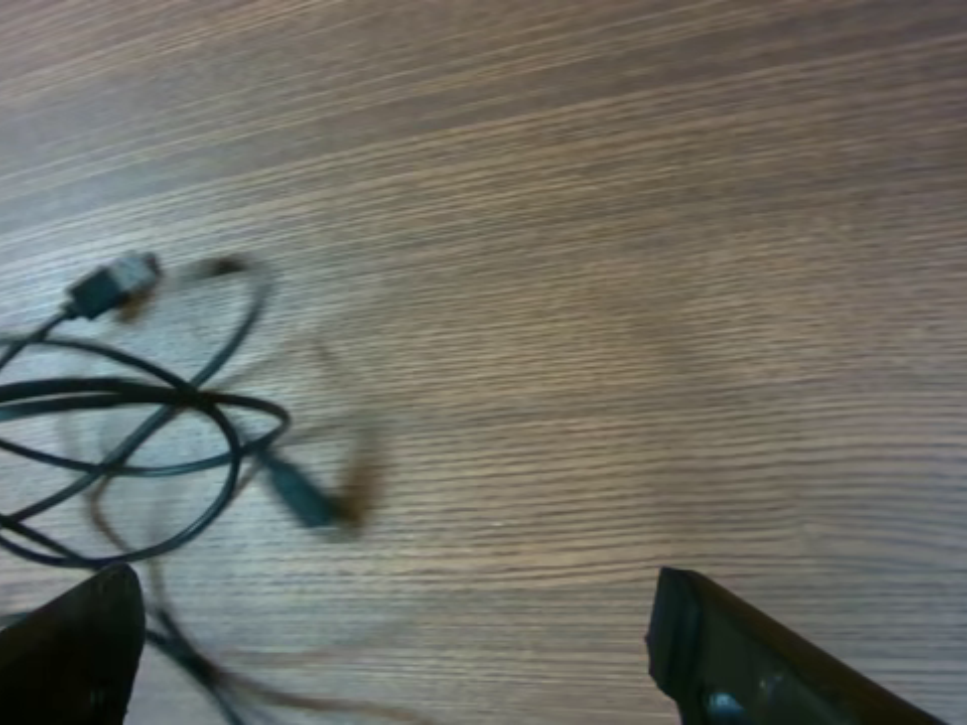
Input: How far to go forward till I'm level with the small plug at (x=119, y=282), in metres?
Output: 0.169 m
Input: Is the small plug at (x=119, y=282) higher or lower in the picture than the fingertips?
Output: higher
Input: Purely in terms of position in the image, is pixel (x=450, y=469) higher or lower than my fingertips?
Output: higher
